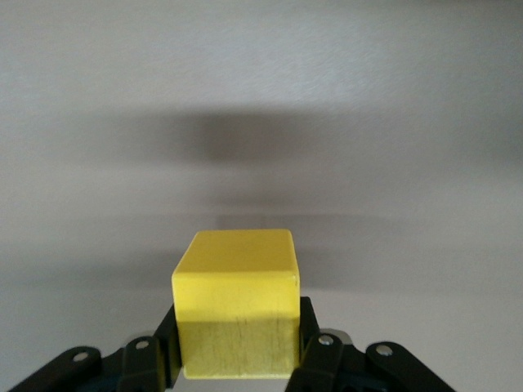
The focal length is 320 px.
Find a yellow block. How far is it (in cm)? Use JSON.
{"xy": [237, 277], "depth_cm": 12.3}
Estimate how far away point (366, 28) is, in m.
0.17
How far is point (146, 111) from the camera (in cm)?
18.9
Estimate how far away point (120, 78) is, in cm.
18.5
